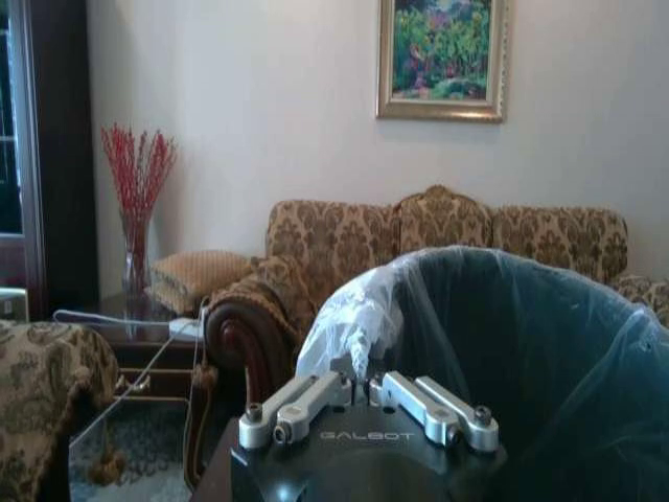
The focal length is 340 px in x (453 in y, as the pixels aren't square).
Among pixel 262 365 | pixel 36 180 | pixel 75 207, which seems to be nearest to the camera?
pixel 262 365

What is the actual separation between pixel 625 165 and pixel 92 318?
3171 millimetres

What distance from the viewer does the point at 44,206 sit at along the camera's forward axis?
1.809m

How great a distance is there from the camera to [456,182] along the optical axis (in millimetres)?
2199

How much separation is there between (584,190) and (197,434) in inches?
98.24

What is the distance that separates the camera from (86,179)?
210.6 centimetres

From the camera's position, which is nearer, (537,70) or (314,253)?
(314,253)

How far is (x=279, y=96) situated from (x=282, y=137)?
7.66 inches

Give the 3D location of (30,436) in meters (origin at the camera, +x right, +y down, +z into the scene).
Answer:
(-0.690, 0.311, 0.763)

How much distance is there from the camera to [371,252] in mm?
1900

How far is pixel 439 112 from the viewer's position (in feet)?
7.119

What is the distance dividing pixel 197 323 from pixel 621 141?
267.6 centimetres

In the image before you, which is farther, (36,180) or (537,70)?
(537,70)

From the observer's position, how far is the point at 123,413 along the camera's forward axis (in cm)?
188.6

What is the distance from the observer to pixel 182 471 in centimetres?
149.5

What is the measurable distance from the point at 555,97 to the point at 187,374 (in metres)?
2.450

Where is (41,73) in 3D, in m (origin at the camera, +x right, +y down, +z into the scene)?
(-1.568, -0.714, 1.799)

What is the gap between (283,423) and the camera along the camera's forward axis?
15.9 cm

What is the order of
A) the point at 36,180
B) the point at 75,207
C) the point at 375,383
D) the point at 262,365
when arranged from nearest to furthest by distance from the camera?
the point at 375,383, the point at 262,365, the point at 36,180, the point at 75,207

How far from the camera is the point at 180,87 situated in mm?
2169

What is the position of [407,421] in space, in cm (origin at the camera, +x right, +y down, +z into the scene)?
(3.6, 6.4, 17.1)

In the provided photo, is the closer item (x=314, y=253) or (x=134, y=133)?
(x=314, y=253)

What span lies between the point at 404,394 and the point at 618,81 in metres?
2.810
